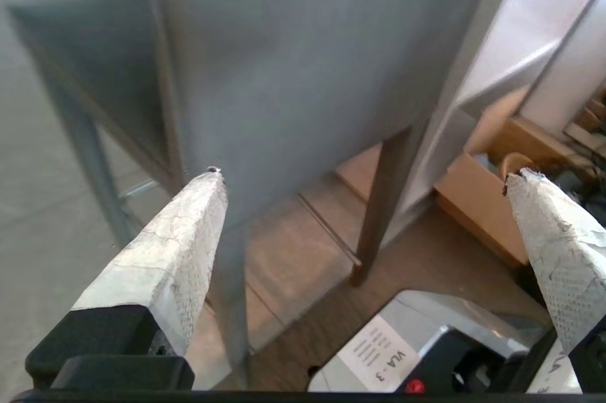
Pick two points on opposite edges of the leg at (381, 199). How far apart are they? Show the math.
Real span ≈ 5.4 cm
Edge pixels: (369, 195), (397, 205)
Apparent span = √((397 − 369)² + (205 − 195)²) = 30 px
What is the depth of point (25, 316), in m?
0.74
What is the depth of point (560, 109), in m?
0.94
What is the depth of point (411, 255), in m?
1.03
